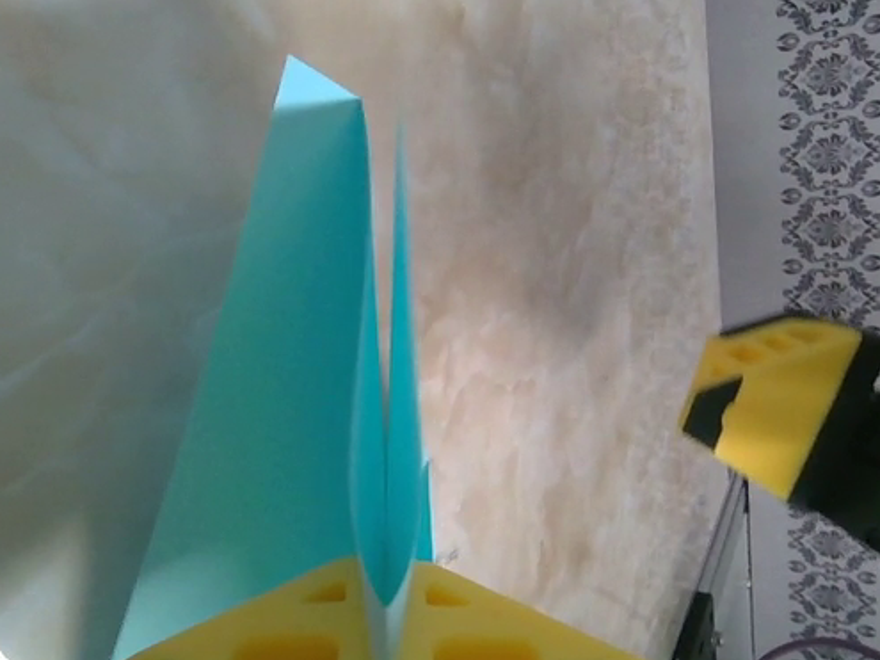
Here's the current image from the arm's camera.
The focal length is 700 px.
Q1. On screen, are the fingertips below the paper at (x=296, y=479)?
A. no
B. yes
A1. B

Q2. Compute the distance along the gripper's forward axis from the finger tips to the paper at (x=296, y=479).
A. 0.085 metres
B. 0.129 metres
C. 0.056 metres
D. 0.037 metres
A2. D

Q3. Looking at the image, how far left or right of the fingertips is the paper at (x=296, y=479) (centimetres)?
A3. left by 1.7 centimetres

